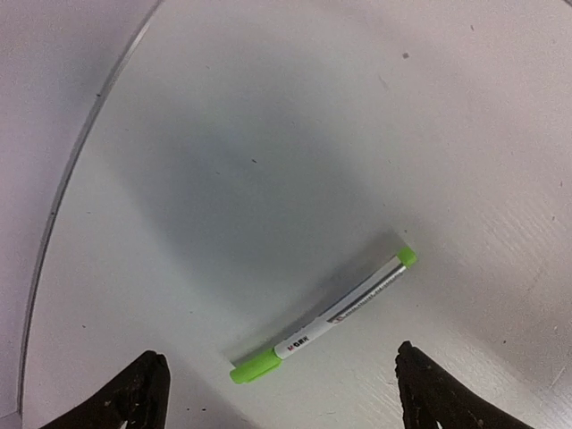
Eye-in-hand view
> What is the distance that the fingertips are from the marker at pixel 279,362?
Approximately 10.4 centimeters
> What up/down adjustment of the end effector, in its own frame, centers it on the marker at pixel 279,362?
Down 8.3 centimeters
